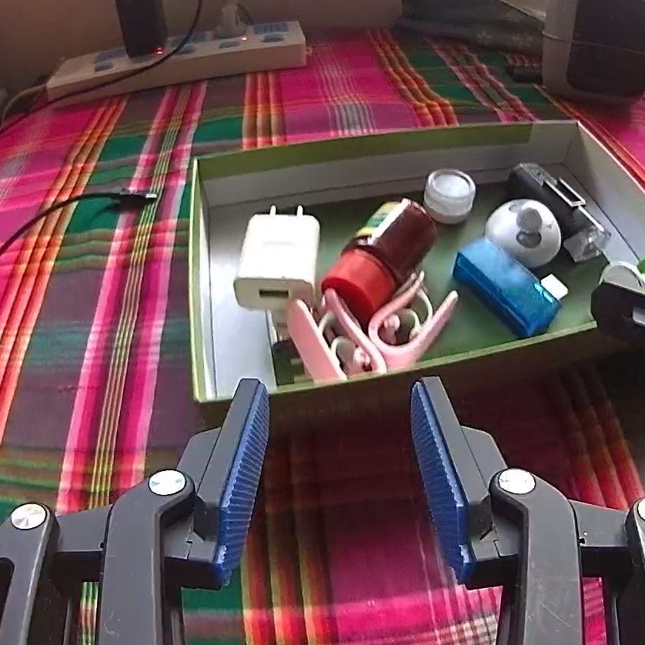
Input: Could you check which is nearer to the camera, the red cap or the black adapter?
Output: The red cap.
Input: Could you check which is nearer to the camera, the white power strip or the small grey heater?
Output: The small grey heater.
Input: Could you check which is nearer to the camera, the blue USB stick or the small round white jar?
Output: The blue USB stick.
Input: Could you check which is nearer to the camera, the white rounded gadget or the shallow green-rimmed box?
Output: The white rounded gadget.
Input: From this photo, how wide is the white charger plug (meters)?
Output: 0.032 m.
